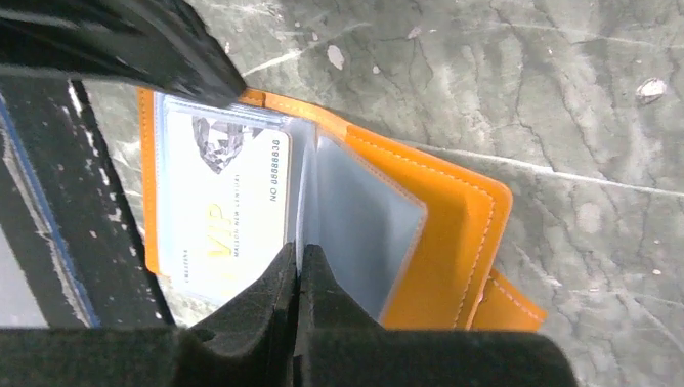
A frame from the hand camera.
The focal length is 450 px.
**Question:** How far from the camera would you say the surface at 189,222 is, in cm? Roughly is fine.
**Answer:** About 20 cm from the camera.

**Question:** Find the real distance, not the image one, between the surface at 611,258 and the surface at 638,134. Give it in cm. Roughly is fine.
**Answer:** It's about 4 cm.

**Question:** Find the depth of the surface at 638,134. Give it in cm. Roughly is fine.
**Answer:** Roughly 13 cm.

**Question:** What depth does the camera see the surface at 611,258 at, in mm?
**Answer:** It's about 145 mm away.

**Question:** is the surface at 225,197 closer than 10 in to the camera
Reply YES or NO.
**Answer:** YES.

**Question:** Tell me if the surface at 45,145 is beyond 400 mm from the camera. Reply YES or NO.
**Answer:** NO.

